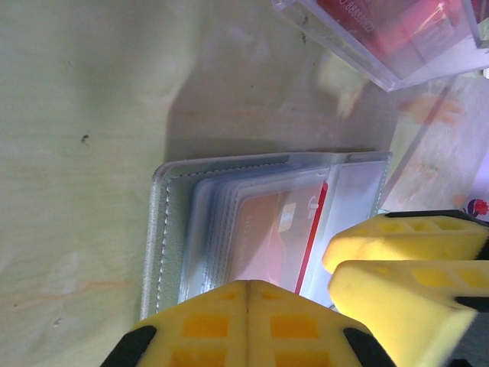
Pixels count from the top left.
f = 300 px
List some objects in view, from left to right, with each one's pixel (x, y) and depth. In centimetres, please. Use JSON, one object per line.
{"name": "clear plastic box", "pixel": [273, 218], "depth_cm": 10.2}
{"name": "clear plastic box", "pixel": [396, 43], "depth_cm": 11.9}

